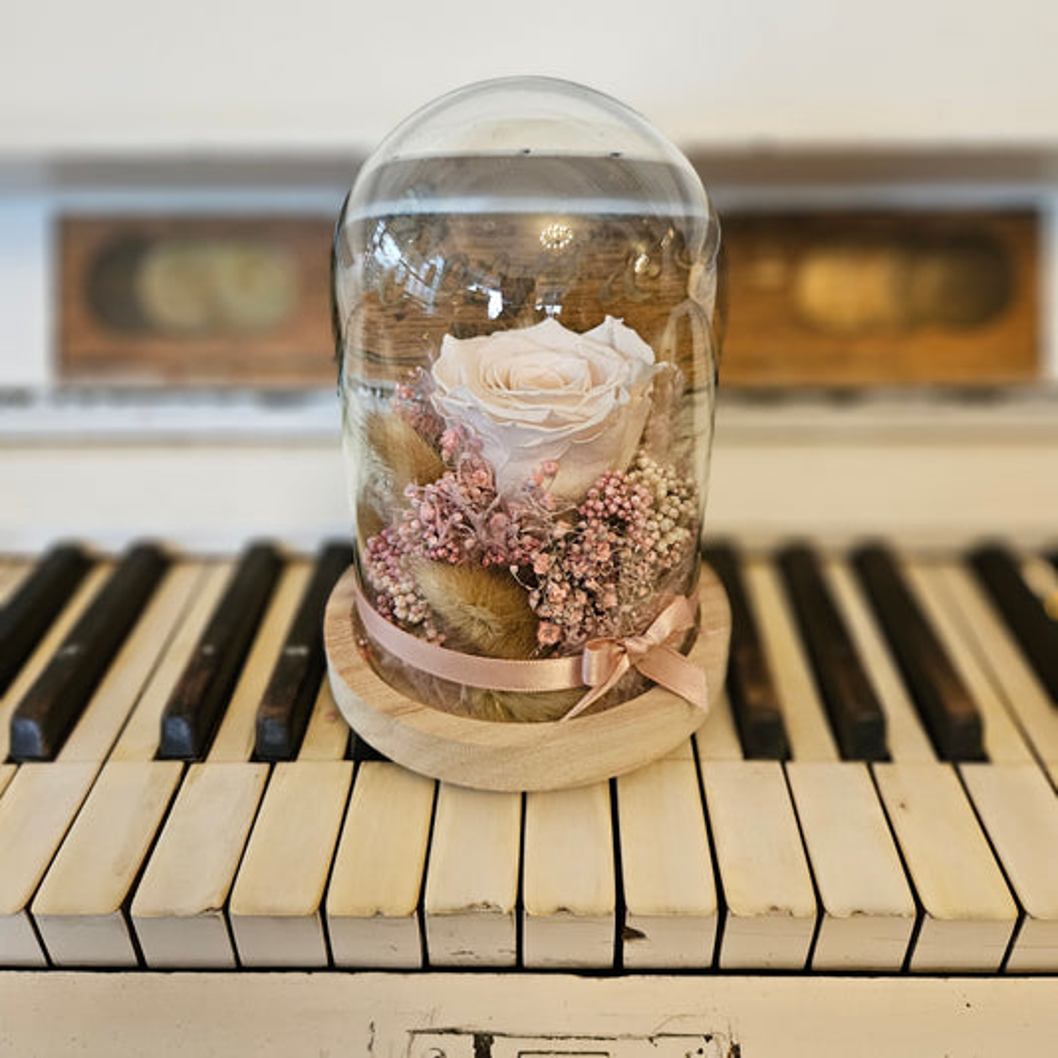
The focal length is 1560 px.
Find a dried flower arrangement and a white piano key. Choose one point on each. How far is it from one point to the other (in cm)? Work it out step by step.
Dried flower arrangement: at (529, 505), depth ≈ 36.1 cm
White piano key: at (203, 793), depth ≈ 39.4 cm
Difference in the image plane ≈ 10.9 cm
Depth difference = 39.4 - 36.1 = 3.3 cm
Straight-line distance = sqrt(difference in the image plane^2 + depth difference^2) = sqrt(10.9^2 + 3.3^2) = 11.4 cm
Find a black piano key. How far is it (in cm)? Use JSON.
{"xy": [298, 663], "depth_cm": 42.6}
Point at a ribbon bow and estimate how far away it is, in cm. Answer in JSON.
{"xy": [646, 660], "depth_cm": 38.2}
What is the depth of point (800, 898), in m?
0.366
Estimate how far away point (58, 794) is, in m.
0.394
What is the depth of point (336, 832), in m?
0.382
